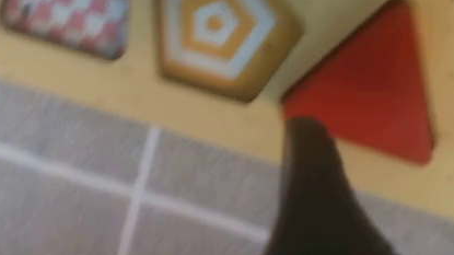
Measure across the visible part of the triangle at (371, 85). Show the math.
Physical size ~ 3.6 cm
Edge pixels: (352, 142), (400, 0)
Size in the image = sqrt((400 - 352)**2 + (142 - 0)**2) = 150 px
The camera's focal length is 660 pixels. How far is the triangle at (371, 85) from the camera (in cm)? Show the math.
Depth = focal length * physical size / size in the image = 660 * 3.6 / 150 = 15.8 cm
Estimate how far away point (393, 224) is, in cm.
16.6
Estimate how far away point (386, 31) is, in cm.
15.3
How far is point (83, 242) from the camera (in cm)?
18.8
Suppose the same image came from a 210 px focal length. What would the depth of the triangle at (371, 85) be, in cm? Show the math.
Depth = focal length * physical size / size in the image = 210 * 3.6 / 150 = 5.0 cm
